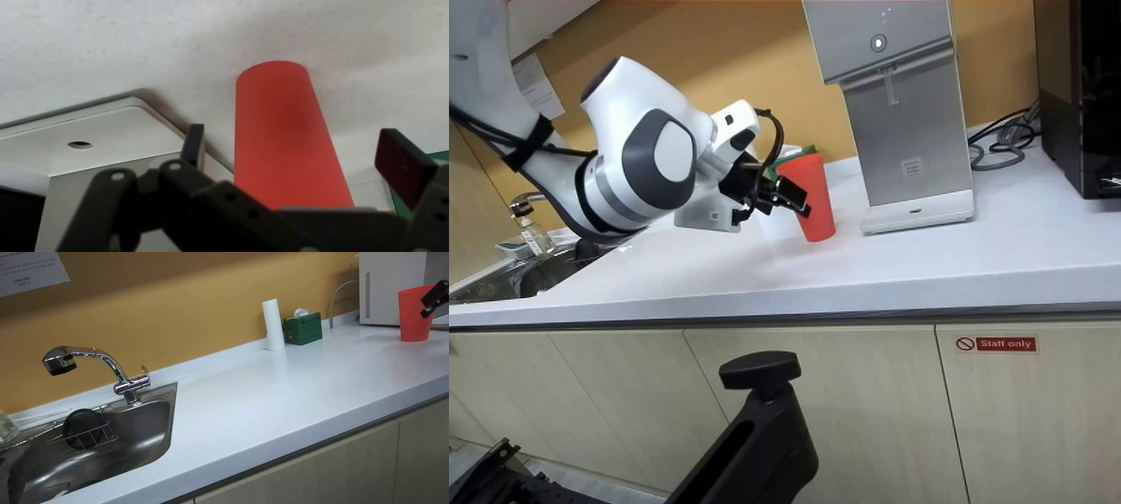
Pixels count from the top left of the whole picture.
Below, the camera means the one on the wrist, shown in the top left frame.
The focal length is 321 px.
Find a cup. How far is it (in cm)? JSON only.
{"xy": [283, 134], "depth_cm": 19.6}
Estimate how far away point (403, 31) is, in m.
0.219
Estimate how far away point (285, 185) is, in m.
0.178
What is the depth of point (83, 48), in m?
0.211
